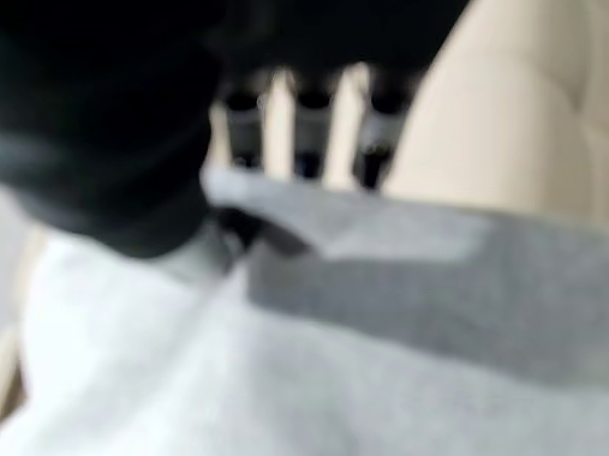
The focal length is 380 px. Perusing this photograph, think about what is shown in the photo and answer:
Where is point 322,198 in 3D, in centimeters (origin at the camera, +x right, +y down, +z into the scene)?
(0.5, -0.9, 11.4)

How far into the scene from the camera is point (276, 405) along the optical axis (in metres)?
0.089

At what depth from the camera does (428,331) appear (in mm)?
101

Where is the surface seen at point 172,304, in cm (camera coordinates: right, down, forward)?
(-3.7, 2.2, 10.5)

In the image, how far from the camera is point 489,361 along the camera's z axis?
0.324 ft

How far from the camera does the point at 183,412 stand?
9.0 centimetres

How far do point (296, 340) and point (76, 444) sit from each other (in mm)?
62

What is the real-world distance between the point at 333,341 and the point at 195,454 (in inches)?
1.67

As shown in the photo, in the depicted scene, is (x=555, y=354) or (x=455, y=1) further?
(x=555, y=354)

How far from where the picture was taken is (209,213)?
8.4 centimetres

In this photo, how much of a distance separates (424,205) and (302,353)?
0.056 meters

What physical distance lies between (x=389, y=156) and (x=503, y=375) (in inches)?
2.56

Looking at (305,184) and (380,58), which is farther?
(305,184)

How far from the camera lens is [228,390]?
0.090 metres

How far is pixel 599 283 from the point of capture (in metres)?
0.107

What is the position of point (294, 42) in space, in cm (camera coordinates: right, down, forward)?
(-0.2, -3.3, 6.9)

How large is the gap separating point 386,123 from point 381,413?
7.5 centimetres

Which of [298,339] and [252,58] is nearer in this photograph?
[252,58]

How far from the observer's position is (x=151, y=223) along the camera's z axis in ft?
0.221

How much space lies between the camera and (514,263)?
4.30 inches

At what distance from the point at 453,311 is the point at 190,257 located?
0.070 m
